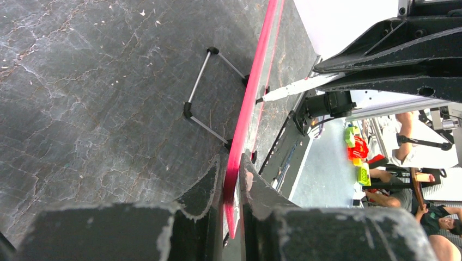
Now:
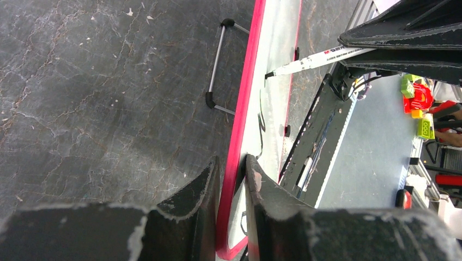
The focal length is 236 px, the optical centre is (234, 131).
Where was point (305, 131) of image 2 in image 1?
[273, 154]
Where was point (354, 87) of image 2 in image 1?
[312, 126]
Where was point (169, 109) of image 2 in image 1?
[162, 103]
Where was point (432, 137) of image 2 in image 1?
[369, 184]
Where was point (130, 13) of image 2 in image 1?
[143, 13]
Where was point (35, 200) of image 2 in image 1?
[11, 157]
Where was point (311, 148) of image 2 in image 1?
[277, 170]
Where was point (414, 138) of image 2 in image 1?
[355, 183]
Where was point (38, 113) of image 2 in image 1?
[40, 71]
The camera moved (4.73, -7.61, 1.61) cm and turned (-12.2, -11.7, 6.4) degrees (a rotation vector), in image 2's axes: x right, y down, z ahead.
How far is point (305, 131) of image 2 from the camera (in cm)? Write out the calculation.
Match in image 1: (273, 154)
Lens distortion: small
Corrected for the turn = (273, 154) rotated by (12.2, 11.7, -6.4) degrees = (325, 96)
Disparity in y = 96 − 131 = -35 px
Pixels from centre = 96 − 131 = -35 px
Depth = (focal length × move down − pixels from centre × move ahead) / disparity = (236 × (-7.61) − (-35) × 1.61) / (-35) = (-1795.96 − (-56.35)) / (-35) = -1739.61 / (-35) = 49.7 cm
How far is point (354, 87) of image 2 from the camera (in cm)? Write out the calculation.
Match in image 1: (312, 126)
Lens distortion: small
Corrected for the turn = (312, 126) rotated by (12.2, 11.7, -6.4) degrees = (370, 59)
Disparity in y = 59 − 87 = -28 px
Pixels from centre = 59 − 131 = -72 px
Depth = (focal length × move down − pixels from centre × move ahead) / disparity = (236 × (-7.61) − (-72) × 1.61) / (-28) = (-1795.96 − (-115.92)) / (-28) = -1680.04 / (-28) = 60.0 cm
